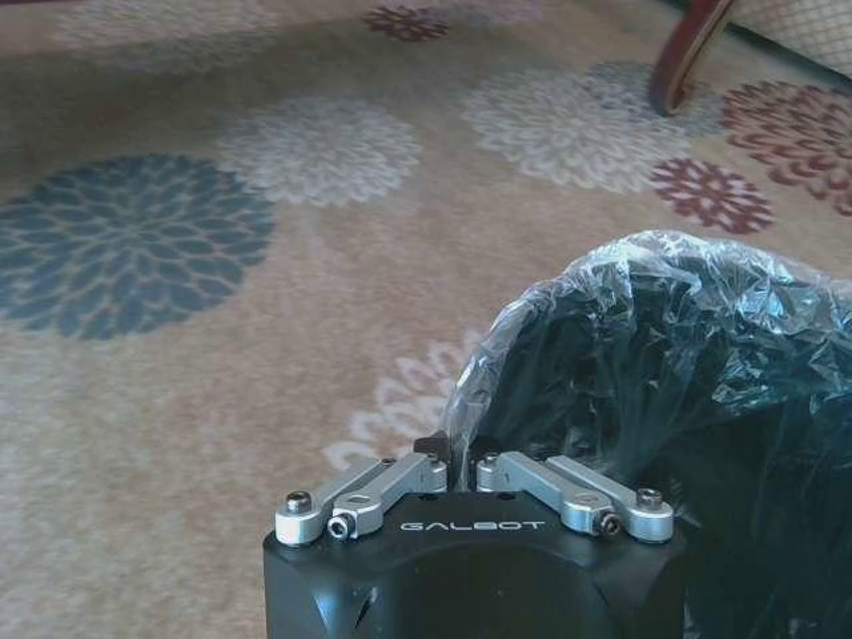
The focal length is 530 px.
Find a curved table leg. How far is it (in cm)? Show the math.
Location: (670, 73)
Edge pixels: (668, 41), (700, 58)
Size in the image = √((700 − 668)² + (58 − 41)²) = 36 px
Physical size ≈ 6.9 cm
Depth = focal length × physical size / size in the image = 530 × 6.9 / 36 = 101.6 cm
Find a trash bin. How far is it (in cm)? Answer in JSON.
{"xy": [706, 329], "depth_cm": 23.5}
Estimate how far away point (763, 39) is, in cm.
143.7
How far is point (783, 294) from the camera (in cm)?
22.4
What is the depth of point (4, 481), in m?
0.490
